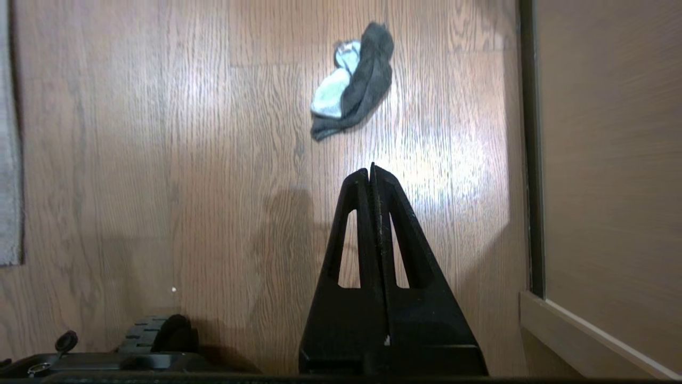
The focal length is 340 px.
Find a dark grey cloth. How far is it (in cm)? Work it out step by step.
Position in the image: (365, 91)
Endpoints: (332, 134), (391, 36)
Size in pixels = √((391 − 332)² + (134 − 36)²) = 114 px
Real size ≈ 19.8 cm
Distance = focal length × real size / size in pixels = 340 × 19.8 / 114 = 59.1 cm
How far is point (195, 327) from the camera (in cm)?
61.4
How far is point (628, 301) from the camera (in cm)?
36.4
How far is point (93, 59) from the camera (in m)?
0.626
